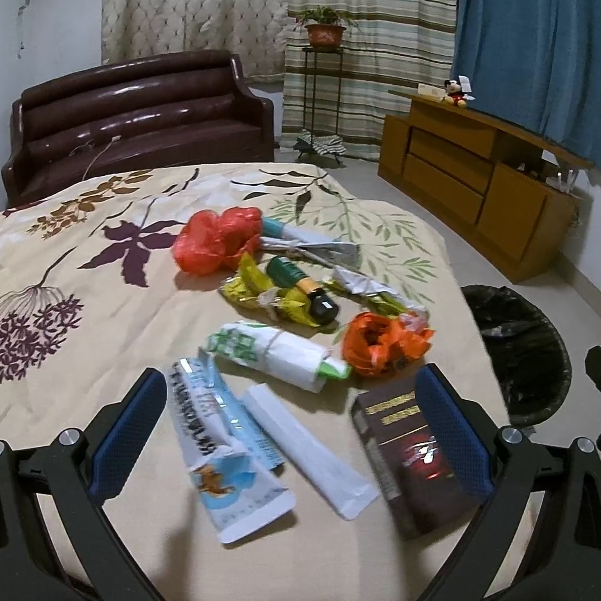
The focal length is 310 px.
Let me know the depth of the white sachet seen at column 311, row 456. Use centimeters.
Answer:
14.4 cm.
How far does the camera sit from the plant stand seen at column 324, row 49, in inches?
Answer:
67.9 in.
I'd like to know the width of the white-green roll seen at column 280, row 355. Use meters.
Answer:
0.029 m.
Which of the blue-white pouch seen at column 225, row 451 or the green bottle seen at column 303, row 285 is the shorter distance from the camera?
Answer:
The blue-white pouch.
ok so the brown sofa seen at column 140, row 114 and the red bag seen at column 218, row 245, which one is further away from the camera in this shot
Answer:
The brown sofa.
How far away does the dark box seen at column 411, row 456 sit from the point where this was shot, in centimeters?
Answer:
12.8 cm.
